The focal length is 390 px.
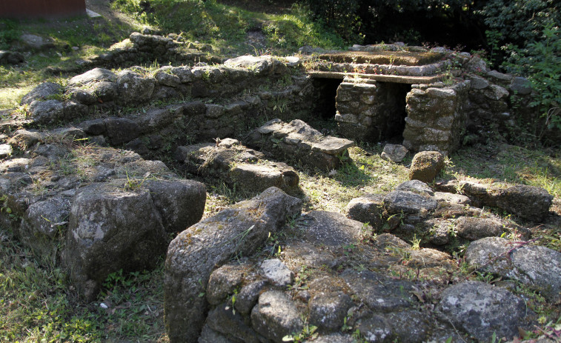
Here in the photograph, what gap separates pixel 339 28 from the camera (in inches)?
432

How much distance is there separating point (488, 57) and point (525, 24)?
5.00 ft

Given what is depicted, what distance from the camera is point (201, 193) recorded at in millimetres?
3518

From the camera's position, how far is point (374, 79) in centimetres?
609

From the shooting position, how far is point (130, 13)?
34.9 feet

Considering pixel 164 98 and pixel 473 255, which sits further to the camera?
pixel 164 98

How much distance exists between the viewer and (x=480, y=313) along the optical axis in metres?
2.01

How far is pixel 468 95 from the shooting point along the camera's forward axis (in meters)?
6.35

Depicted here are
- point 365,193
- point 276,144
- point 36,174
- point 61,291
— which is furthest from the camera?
point 276,144

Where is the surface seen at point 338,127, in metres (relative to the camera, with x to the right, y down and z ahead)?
(0.96, -0.74, 6.47)

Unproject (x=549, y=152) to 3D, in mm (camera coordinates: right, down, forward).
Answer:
(3971, -284, 5773)

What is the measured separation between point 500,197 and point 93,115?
4616 millimetres

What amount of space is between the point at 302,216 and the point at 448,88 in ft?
11.8

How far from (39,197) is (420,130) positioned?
481 centimetres

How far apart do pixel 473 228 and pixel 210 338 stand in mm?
2280

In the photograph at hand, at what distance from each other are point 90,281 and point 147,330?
22.6 inches

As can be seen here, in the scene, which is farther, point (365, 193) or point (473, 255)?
point (365, 193)

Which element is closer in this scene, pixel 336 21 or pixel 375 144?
pixel 375 144

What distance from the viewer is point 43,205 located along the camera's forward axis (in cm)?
319

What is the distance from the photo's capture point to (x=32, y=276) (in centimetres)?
302

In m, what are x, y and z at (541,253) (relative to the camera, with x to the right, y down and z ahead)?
(1.65, 0.52, 2.47)

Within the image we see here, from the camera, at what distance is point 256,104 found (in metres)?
6.04

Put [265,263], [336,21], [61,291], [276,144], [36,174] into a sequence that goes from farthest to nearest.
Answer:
[336,21], [276,144], [36,174], [61,291], [265,263]
